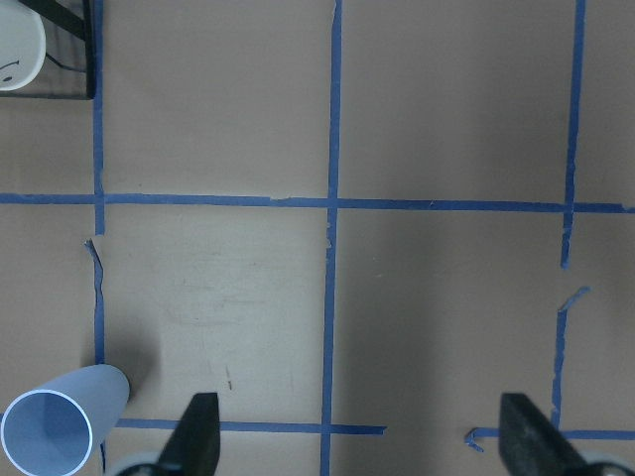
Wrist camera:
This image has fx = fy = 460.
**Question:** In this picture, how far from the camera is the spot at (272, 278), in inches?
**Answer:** 19 inches.

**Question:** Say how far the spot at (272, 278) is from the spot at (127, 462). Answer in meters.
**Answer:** 0.26 meters.

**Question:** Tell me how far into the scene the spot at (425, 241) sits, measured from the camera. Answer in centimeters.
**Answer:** 47 centimeters.

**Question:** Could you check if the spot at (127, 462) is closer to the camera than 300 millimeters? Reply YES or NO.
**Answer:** NO.

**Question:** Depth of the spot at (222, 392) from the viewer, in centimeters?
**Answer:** 49 centimeters.

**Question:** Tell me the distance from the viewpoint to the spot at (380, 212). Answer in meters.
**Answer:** 0.47 meters.

